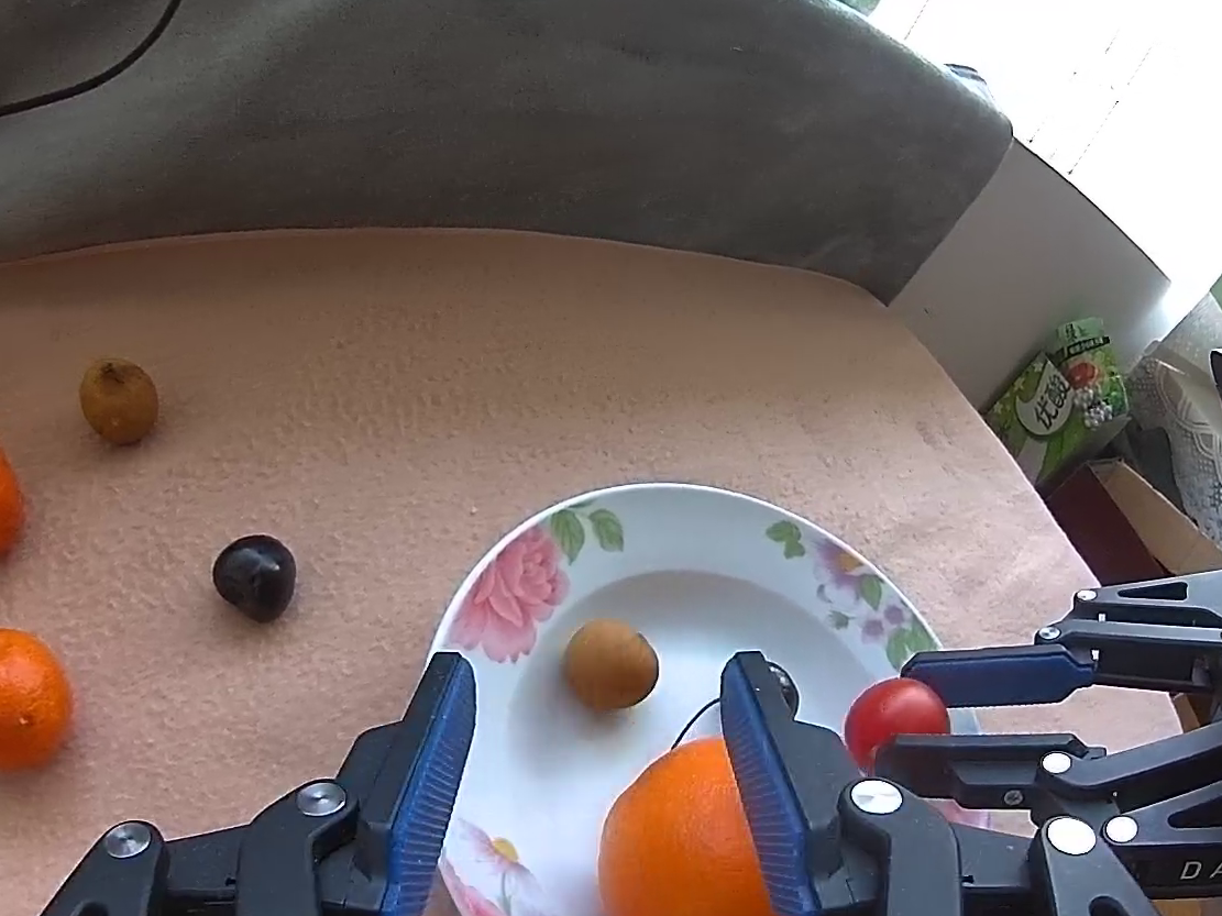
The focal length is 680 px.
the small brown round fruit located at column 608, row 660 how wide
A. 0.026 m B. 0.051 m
A.

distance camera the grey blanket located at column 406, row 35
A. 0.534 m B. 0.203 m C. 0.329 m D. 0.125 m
B.

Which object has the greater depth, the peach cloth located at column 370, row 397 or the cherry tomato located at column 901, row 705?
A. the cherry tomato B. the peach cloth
B.

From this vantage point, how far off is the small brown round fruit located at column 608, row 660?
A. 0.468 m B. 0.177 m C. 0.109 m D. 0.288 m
B.

